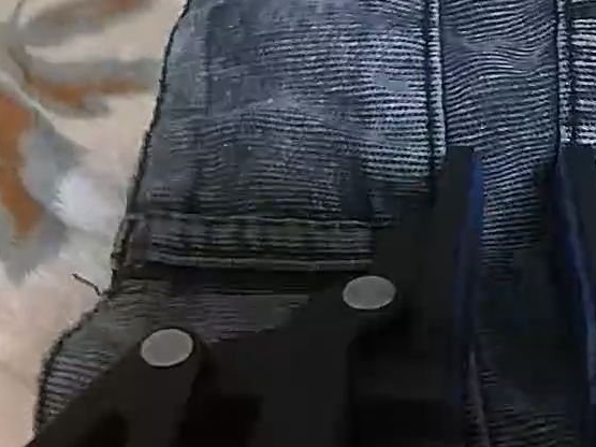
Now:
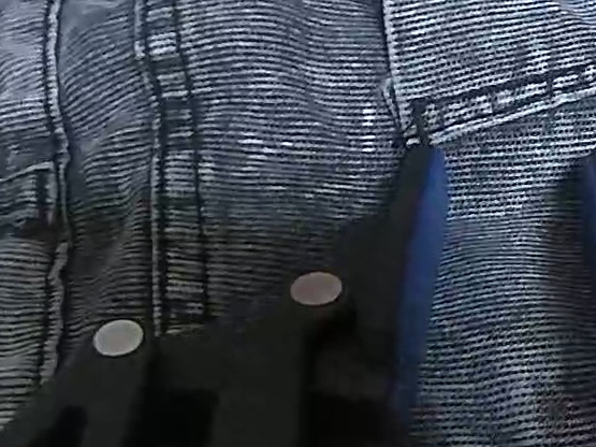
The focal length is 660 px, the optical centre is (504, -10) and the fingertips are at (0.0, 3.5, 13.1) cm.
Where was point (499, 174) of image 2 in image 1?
out of view
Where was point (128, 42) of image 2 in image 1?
[540, 104]
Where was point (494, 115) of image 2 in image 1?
out of view
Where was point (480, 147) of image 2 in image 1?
out of view
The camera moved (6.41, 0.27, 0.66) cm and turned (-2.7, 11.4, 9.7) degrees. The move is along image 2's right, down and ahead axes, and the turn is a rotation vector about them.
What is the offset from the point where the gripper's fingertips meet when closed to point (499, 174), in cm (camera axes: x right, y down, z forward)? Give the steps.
In image 1: out of view, so can't triangulate
Estimated depth ≈ 11.3 cm
Right of the camera = (x - centre x) · depth / focal length = (499 - 504) · 11.3 / 660 = -0.1 cm
Down from the camera = (y - centre y) · depth / focal length = (174 - (-10)) · 11.3 / 660 = 3.2 cm
From the fingertips = (right, down, depth) - fingertips = (-0.1, 3.2, 11.3) - (0.0, 3.5, 13.1) = (-0.1, -0.3, -1.8) cm
Between the fingers? yes
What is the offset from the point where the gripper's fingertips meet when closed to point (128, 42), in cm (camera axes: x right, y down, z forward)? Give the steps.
In image 1: (540, 104)
Lens distortion: too large to triangulate
Estimated depth ≈ 11.2 cm
Right of the camera ≈ -7.3 cm
Down from the camera ≈ 1.0 cm
From the fingertips = (right, down, depth) - fingertips = (-7.3, 1.0, 11.2) - (0.0, 3.5, 13.1) = (-7.3, -2.5, -1.9) cm
Between the fingers? no
